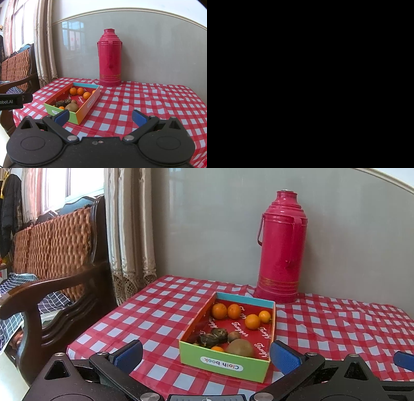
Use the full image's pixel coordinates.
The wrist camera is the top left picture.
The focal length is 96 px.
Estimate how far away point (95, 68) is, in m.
0.75
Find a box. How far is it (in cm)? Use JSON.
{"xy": [83, 113], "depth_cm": 34.0}
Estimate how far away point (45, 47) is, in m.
0.71
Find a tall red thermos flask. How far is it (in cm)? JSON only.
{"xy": [109, 58], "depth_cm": 51.5}
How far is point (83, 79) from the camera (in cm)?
76.0
